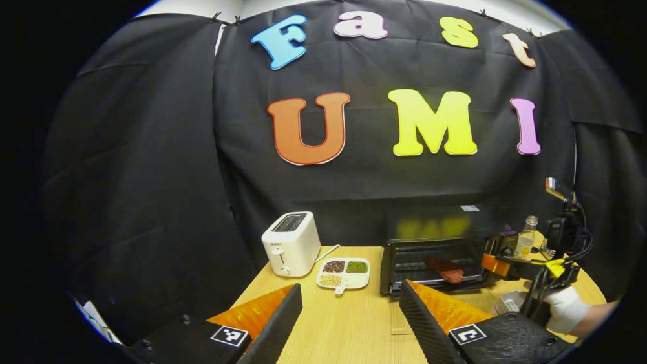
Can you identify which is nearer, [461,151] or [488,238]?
[488,238]

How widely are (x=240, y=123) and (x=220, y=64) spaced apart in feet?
1.127

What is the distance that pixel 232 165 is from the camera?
74.9 centimetres

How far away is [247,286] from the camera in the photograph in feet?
2.462

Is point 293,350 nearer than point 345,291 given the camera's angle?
Yes

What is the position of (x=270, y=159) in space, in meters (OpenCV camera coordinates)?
(-0.197, -0.096, 0.742)

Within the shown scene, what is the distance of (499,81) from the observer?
507mm

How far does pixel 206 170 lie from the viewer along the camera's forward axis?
25.75 inches

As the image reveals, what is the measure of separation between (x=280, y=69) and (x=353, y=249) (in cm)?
81.3

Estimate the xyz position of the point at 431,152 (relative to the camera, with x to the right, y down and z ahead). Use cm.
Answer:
(38.0, -12.6, 65.9)

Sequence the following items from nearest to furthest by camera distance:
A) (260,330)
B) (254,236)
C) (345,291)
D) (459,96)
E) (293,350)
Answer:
(260,330)
(293,350)
(345,291)
(459,96)
(254,236)

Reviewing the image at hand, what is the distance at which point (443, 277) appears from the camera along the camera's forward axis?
1.231 ft

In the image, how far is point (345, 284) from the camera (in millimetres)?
471

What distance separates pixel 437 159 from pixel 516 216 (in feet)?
1.698

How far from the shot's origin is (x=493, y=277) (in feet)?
1.033

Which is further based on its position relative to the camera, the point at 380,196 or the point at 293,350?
the point at 380,196

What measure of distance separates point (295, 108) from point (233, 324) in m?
0.738

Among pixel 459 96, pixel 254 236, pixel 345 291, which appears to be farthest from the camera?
pixel 254 236

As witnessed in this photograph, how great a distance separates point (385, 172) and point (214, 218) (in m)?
0.645

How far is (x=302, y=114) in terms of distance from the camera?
71.1 cm

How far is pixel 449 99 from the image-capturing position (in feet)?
1.995

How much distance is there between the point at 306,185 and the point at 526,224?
2.411 ft

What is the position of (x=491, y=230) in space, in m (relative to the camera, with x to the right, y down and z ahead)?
(0.365, 0.115, 0.330)
